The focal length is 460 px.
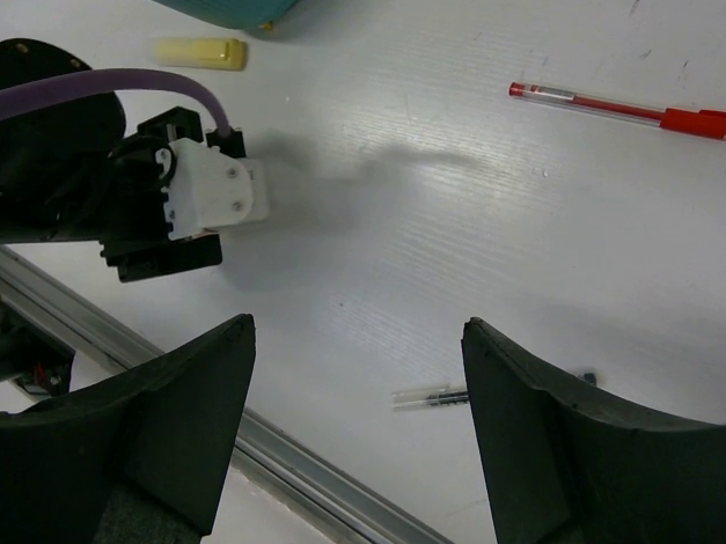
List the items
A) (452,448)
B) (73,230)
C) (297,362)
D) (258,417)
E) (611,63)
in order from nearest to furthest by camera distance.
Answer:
(611,63)
(73,230)
(452,448)
(297,362)
(258,417)

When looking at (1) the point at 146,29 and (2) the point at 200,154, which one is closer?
(2) the point at 200,154

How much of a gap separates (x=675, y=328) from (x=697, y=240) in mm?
49

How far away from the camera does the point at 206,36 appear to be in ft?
1.310

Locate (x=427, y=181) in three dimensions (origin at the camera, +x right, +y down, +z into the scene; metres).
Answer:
(0.044, -0.062, 0.310)

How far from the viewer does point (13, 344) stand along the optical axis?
0.595 m

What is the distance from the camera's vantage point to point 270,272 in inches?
15.50

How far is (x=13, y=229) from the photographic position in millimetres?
241

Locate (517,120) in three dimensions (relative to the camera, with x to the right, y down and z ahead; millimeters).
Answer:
(95, -93, 275)

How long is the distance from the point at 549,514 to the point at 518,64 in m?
0.265

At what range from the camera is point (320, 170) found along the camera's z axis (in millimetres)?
354

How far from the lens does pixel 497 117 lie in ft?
0.920

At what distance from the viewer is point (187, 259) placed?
324 millimetres

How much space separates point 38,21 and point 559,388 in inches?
26.97

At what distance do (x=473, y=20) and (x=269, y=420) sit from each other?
361 mm

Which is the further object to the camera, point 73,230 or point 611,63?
point 73,230

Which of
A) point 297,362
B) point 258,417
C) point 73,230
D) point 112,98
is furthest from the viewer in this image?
point 258,417

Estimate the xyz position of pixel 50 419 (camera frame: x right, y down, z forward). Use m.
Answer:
(-0.045, 0.021, 0.067)

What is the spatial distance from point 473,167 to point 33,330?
0.630 m

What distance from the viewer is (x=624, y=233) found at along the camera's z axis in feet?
0.827

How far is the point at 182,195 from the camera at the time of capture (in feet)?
0.903

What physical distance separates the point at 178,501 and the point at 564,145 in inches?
10.25
